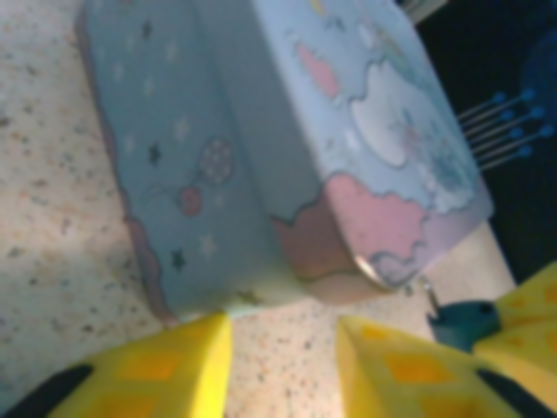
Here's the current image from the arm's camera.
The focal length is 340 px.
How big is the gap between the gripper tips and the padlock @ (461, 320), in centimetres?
Estimated at 7.6 cm.
